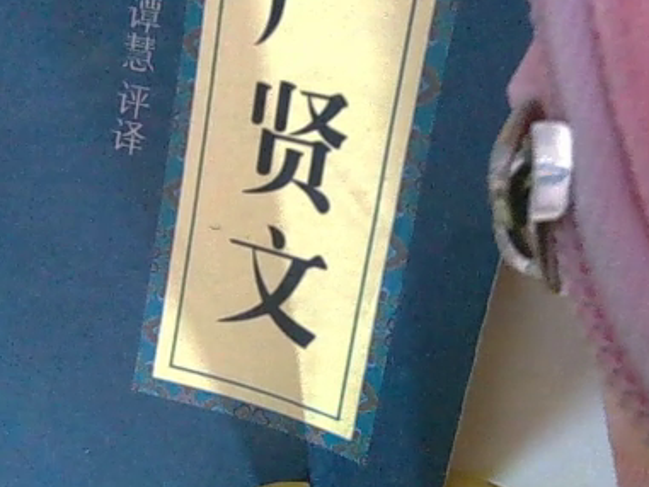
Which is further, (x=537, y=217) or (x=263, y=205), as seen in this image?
(x=263, y=205)

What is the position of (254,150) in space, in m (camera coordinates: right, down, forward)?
(-0.008, -0.010, 0.075)

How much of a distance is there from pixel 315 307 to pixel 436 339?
1.4 cm

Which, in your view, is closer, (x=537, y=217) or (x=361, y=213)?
(x=537, y=217)

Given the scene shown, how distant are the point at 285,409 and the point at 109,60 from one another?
0.046 m

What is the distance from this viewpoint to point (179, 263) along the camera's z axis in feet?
0.265

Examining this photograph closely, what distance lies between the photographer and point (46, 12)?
8.0cm

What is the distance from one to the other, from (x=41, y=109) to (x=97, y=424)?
4.1 centimetres

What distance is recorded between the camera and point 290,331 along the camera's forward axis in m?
0.078

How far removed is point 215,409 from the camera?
8.4 centimetres

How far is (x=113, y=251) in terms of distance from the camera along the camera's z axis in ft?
0.274

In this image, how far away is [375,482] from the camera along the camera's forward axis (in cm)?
7.9

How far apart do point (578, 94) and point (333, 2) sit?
3.0 centimetres

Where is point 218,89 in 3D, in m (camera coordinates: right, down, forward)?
(-0.012, -0.017, 0.075)

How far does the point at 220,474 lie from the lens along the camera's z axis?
8.6 cm

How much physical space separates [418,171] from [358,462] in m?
0.036

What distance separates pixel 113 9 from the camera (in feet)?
0.254

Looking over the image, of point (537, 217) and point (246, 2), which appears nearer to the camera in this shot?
point (537, 217)

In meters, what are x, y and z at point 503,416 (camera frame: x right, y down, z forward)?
(0.022, 0.021, 0.080)

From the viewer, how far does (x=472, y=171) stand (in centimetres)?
6.8
